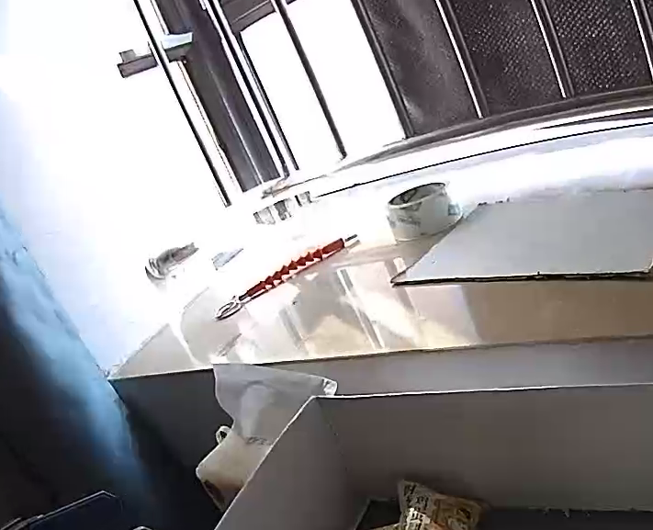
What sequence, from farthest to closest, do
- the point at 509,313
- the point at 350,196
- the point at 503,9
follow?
the point at 350,196, the point at 503,9, the point at 509,313

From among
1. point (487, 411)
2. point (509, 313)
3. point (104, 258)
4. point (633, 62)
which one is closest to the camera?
point (487, 411)

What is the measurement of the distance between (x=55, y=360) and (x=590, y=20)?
783 millimetres

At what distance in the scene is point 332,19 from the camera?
0.83 meters

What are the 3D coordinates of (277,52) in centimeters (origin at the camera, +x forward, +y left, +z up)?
(94.0, 9.4, 37.2)

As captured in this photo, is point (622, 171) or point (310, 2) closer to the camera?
point (622, 171)

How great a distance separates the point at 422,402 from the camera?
381 millimetres

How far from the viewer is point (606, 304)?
15.13 inches

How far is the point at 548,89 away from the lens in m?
0.71

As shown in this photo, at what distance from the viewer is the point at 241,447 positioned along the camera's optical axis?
19.40 inches

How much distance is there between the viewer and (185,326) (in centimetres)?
79.6

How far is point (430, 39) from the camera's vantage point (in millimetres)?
767

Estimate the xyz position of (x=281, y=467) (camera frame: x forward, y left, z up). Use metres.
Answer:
(0.397, 0.036, -0.147)

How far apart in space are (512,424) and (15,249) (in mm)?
597

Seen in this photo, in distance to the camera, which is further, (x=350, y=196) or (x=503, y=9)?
(x=350, y=196)

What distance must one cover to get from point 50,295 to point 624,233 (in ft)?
2.14

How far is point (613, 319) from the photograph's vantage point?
364mm

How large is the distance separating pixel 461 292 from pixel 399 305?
0.06 meters

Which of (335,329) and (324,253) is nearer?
(335,329)

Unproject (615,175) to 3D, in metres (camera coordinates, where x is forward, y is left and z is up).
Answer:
(0.630, -0.346, 0.125)

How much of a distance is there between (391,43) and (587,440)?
0.66 m

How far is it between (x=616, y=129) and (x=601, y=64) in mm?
102

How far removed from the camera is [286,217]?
1.15 metres
